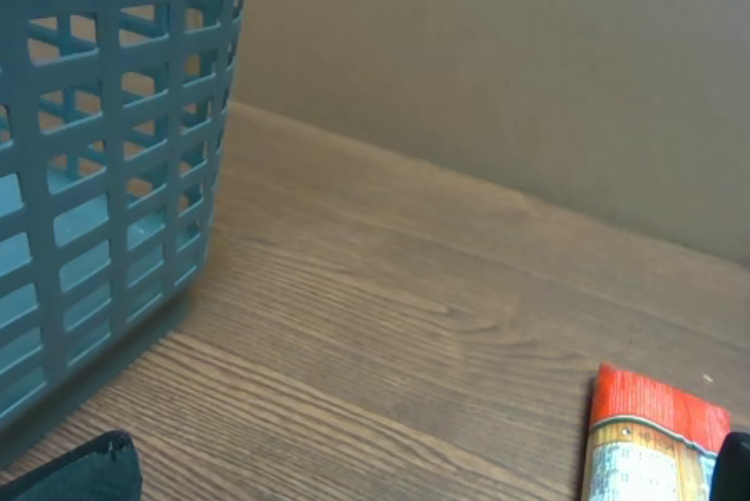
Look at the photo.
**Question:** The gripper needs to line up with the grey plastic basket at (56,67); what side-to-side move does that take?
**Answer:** left: 4.5in

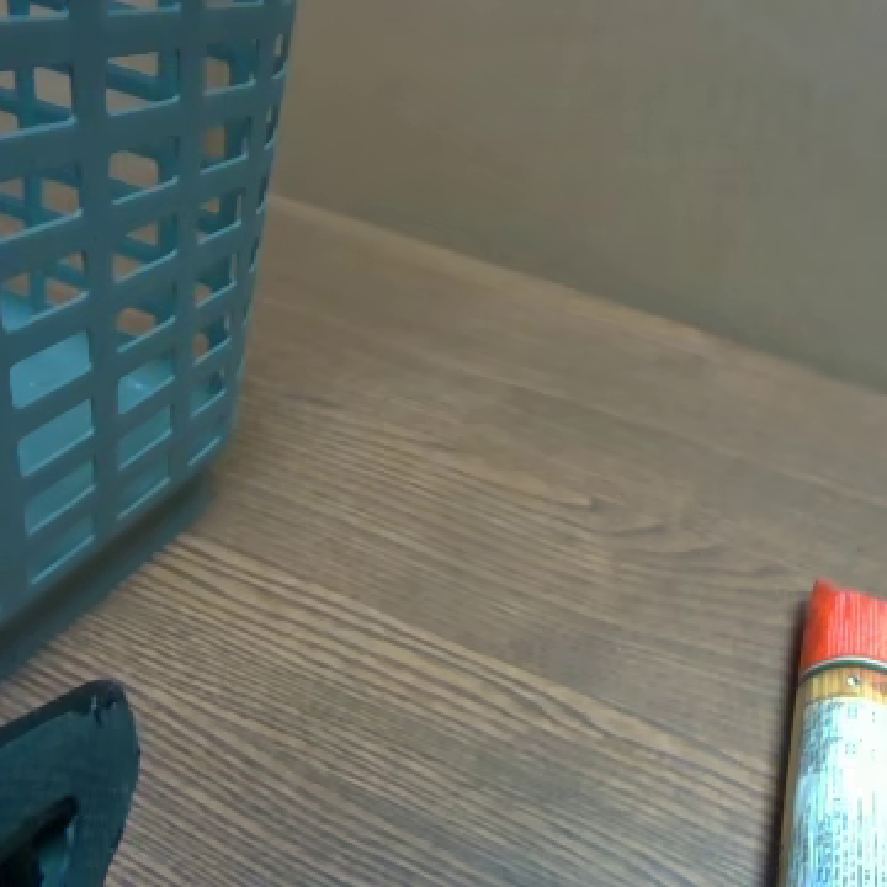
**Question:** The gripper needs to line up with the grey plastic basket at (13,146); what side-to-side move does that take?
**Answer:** left: 4.5in

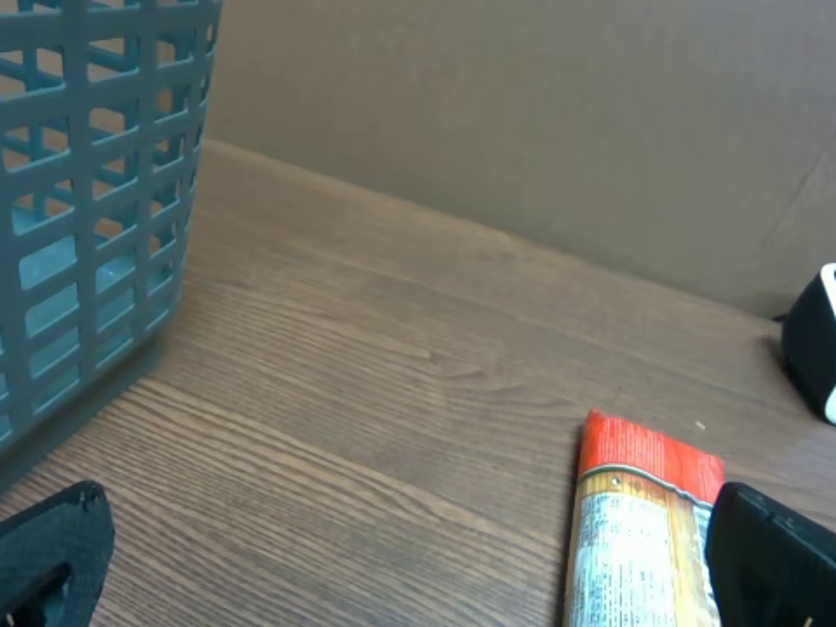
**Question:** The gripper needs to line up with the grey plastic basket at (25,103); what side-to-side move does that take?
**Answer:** left: 4.5in

